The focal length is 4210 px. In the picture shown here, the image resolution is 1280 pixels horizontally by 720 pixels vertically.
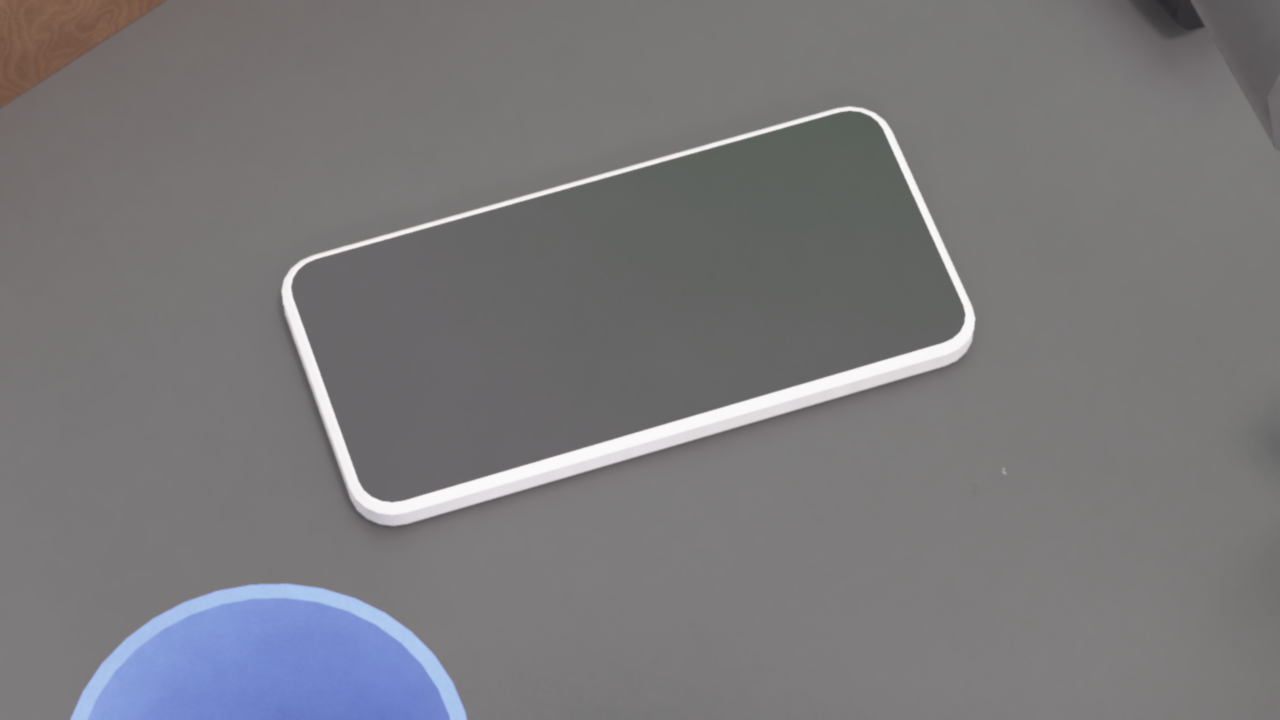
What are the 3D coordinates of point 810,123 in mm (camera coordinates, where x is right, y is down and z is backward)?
(40, -55, -975)

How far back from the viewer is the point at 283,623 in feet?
2.66

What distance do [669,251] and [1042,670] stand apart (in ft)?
0.43

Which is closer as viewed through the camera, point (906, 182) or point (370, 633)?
point (370, 633)

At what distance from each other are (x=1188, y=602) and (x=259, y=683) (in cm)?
21.6

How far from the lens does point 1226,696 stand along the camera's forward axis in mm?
907

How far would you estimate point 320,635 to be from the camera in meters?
0.81

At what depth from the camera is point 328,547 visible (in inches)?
36.41

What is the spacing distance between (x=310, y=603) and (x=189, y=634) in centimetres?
2.4

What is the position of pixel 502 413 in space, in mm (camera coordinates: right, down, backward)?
(-31, 12, -934)

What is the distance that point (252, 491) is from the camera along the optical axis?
932mm

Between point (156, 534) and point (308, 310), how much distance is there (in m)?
0.06

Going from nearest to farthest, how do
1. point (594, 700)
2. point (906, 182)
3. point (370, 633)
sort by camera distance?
point (370, 633), point (594, 700), point (906, 182)

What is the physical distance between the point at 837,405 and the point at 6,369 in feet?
0.61

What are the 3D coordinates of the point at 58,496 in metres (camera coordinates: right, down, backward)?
(-0.129, 0.030, -0.931)

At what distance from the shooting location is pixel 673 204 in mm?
963

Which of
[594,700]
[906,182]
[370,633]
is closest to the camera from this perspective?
[370,633]

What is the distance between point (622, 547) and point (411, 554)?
0.152 ft

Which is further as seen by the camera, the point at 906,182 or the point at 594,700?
the point at 906,182

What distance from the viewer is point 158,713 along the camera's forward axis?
81.6 centimetres

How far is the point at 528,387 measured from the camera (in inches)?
36.90

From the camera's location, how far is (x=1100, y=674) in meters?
0.91
